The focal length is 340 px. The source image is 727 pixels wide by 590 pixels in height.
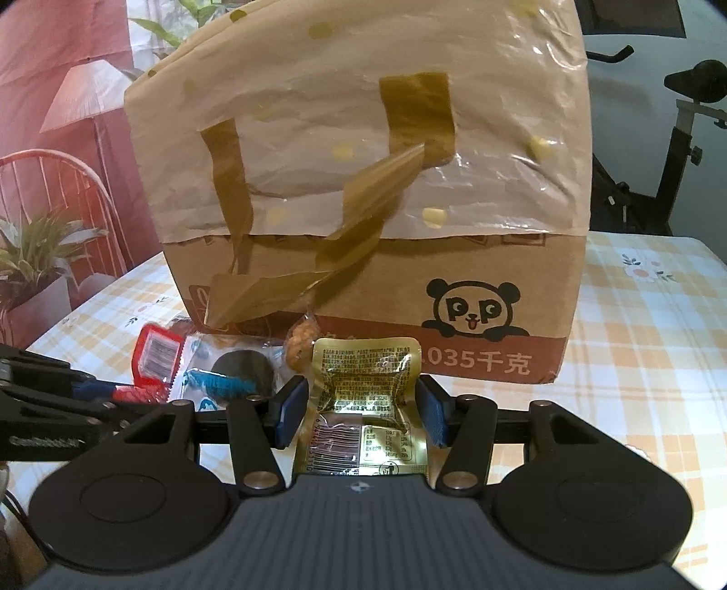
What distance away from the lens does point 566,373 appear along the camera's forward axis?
172mm

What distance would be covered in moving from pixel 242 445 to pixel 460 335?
0.132 metres

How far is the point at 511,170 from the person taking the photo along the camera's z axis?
11.9 centimetres

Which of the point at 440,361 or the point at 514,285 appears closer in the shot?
the point at 514,285

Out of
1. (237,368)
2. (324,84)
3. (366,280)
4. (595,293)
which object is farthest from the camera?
(595,293)

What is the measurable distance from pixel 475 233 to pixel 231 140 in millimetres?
136

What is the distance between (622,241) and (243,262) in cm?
39.9

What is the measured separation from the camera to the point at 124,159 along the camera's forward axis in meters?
0.491

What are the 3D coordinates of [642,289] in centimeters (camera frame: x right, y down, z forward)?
(24.9, -1.0, 22.3)

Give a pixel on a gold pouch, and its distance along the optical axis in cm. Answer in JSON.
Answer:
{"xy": [365, 408], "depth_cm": 13.1}

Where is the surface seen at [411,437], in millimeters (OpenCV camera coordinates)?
(20, 54, 124)

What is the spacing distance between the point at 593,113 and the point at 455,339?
1381 millimetres

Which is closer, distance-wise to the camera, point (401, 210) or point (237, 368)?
point (401, 210)

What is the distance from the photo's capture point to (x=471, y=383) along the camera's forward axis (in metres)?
0.182

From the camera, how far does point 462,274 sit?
0.155 meters

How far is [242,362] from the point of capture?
0.676ft

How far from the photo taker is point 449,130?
0.121 metres

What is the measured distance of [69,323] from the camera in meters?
0.370
